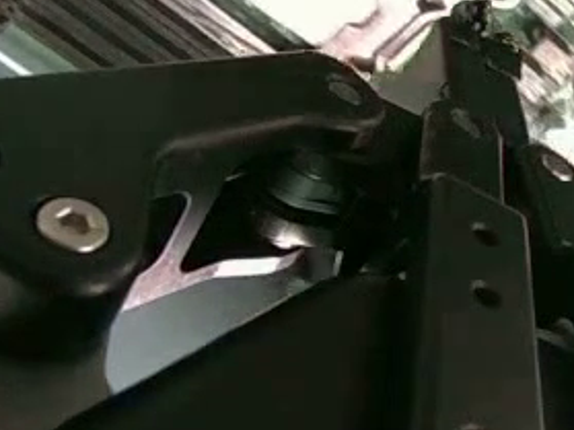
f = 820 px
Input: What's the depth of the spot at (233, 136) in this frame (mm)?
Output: 96
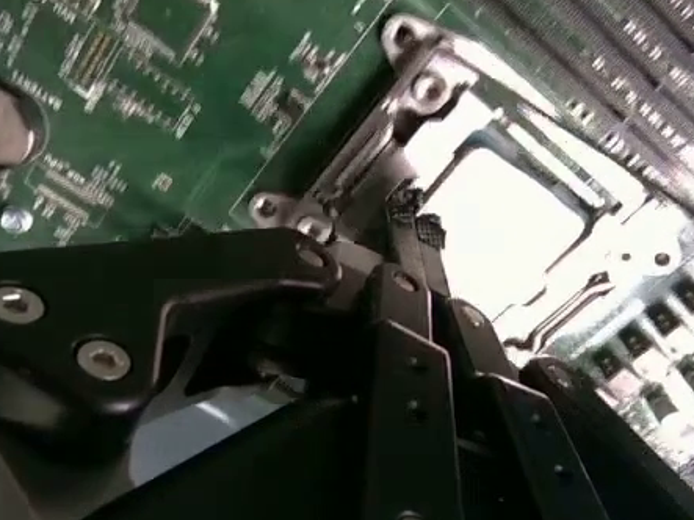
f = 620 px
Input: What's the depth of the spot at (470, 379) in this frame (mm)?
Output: 103
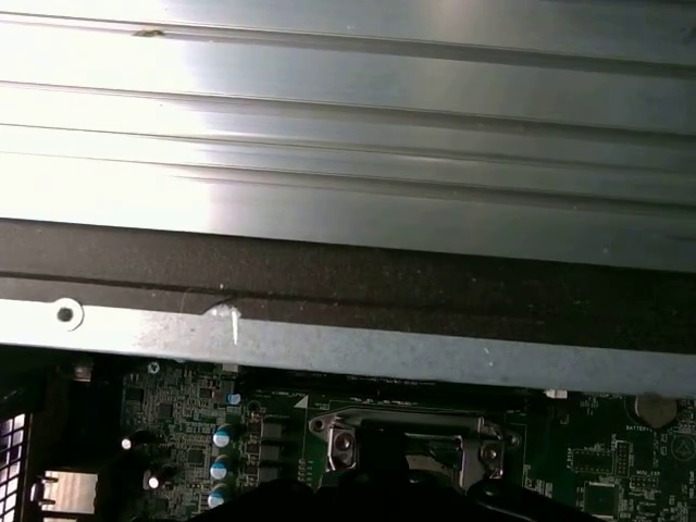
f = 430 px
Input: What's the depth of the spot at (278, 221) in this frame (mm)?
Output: 238
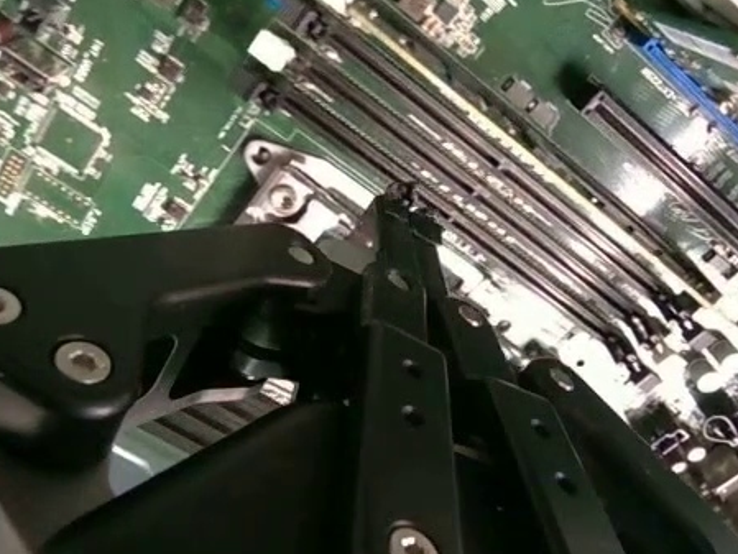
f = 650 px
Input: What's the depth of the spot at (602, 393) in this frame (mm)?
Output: 229
